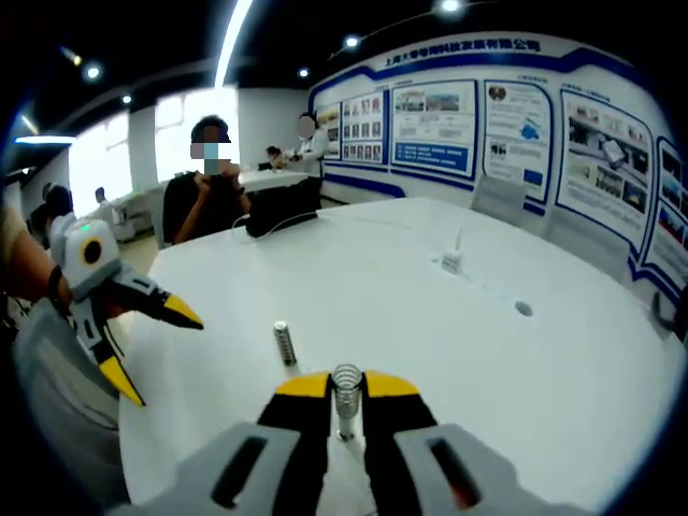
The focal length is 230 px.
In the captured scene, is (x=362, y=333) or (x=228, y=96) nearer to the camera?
(x=362, y=333)

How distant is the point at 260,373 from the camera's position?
8.44 inches

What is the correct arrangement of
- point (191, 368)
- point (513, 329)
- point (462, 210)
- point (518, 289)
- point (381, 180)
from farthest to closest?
point (381, 180), point (462, 210), point (518, 289), point (513, 329), point (191, 368)

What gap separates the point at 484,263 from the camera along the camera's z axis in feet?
1.444

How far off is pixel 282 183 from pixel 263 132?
2813 mm

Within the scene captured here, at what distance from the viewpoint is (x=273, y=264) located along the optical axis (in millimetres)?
431

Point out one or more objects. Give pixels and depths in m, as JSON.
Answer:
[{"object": "spring", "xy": [344, 378], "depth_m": 0.112}]

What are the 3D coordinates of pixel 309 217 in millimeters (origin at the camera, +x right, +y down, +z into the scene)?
(-119, -150, 687)

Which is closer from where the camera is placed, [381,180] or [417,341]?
[417,341]

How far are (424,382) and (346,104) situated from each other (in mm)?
3819

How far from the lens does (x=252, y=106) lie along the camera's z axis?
3.328m

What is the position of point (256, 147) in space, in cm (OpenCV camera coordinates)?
(-178.8, -232.5, 375.4)

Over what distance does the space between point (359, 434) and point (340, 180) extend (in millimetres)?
3936

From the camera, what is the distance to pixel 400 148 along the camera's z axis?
7.975 feet

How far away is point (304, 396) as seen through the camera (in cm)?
7.6

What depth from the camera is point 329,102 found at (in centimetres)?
326.3

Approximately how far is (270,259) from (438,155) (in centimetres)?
225.7

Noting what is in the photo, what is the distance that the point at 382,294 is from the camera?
0.350 metres
